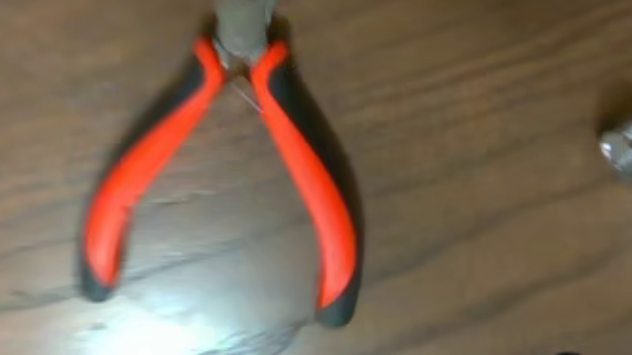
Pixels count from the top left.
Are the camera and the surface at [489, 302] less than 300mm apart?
yes
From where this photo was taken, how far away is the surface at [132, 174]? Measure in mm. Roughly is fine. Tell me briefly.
Close to 170mm.
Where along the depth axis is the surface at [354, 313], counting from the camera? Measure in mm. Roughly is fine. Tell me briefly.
Roughly 192mm.
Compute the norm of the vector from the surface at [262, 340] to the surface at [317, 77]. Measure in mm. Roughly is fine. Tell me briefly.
Roughly 83mm.
